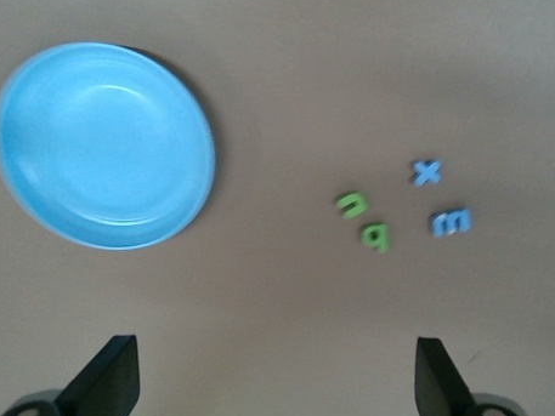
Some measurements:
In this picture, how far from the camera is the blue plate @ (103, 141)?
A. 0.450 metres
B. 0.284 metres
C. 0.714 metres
A.
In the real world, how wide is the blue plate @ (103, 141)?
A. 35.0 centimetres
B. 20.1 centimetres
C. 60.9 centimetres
B.
